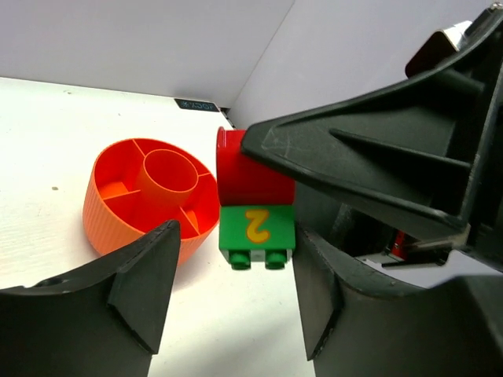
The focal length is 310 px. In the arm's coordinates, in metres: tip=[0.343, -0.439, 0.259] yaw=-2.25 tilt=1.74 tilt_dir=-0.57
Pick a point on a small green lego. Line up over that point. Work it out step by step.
Small green lego: pixel (257, 233)
Going straight down, the gripper lands at: (234, 226)
Error right in the image ≈ 0.002 m
Error up in the image ≈ -0.018 m
Image right, in the arm's axes = (cos(yaw), sin(yaw)) = (cos(-2.25), sin(-2.25)) = (-0.628, -0.778)
Image up, in the arm's axes = (-sin(yaw), cos(yaw)) = (0.778, -0.628)
Move = error right · image right + error up · image up = 0.002 · (-0.628, -0.778) + (-0.018) · (0.778, -0.628) = (-0.015, 0.010) m
Target = tip + move = (0.343, -0.439) + (-0.015, 0.010) = (0.328, -0.429) m
Length of the move = √((-0.015)² + 0.010²) = 0.018 m
Already lined up (within 0.02 m)? 0.018 < 0.02, so yes
